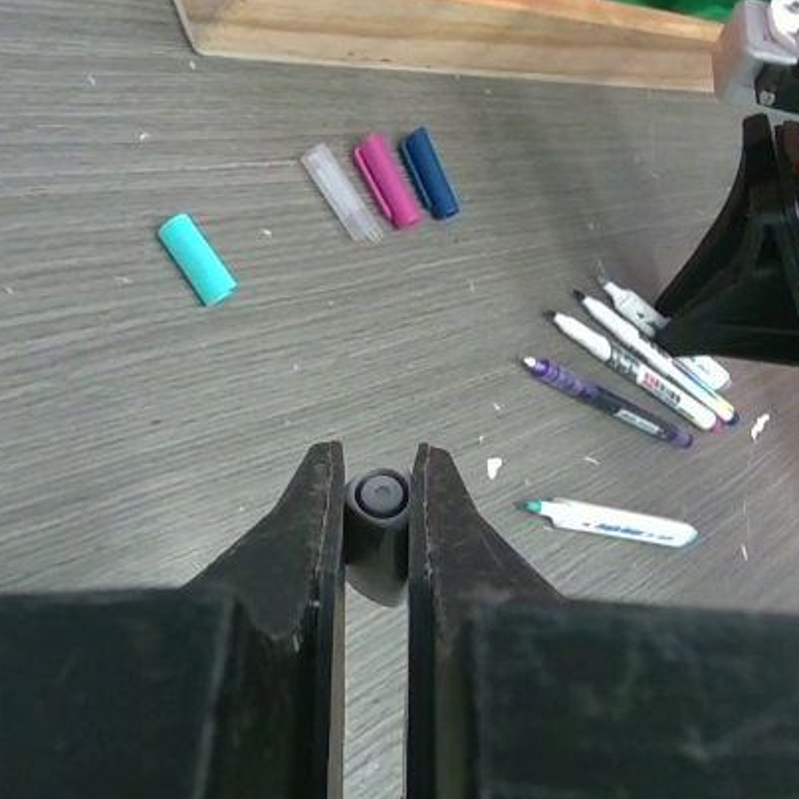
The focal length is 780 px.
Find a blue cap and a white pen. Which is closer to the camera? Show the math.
Blue cap: pixel (181, 238), depth ≈ 25.7 cm
White pen: pixel (605, 351), depth ≈ 38.3 cm
Compare the depths: 25.7 < 38.3
Answer: blue cap
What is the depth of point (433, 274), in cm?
33.7
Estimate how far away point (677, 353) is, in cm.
40.8
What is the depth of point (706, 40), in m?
0.48
